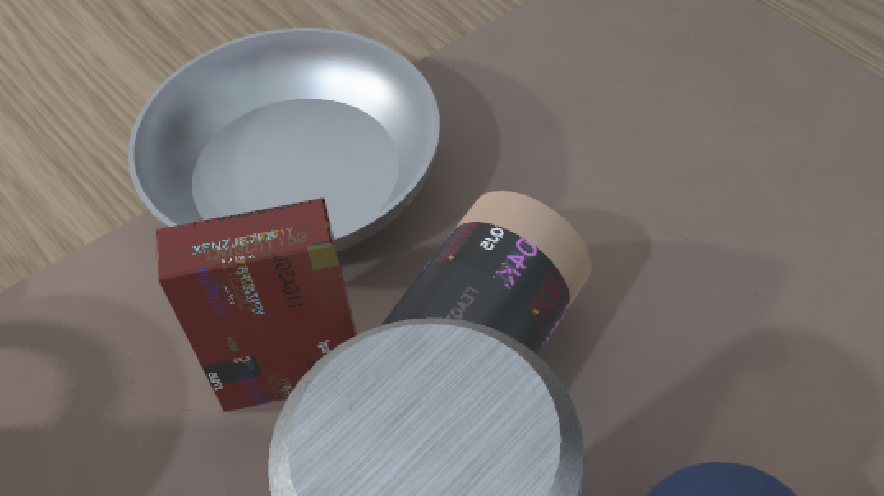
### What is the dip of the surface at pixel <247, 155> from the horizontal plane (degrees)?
0 deg.

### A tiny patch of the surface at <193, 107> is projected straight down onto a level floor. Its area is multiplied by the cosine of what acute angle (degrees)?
51 deg.

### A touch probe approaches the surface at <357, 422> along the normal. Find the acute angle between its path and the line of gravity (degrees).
0 deg.

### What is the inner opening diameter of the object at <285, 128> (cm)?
10.8 cm.

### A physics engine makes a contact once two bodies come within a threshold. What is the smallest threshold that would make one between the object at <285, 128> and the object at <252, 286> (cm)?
2.1 cm.

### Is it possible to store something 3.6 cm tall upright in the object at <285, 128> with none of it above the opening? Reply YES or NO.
NO.

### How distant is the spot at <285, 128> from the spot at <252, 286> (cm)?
13.1 cm.

